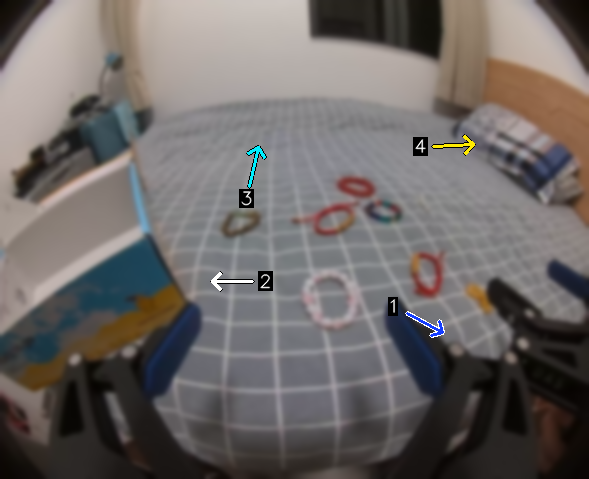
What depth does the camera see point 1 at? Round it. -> 0.19 m
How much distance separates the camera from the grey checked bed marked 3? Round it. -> 0.68 m
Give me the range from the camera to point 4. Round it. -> 0.71 m
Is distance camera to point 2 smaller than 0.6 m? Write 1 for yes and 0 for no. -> 1
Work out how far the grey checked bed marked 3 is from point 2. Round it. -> 0.55 m
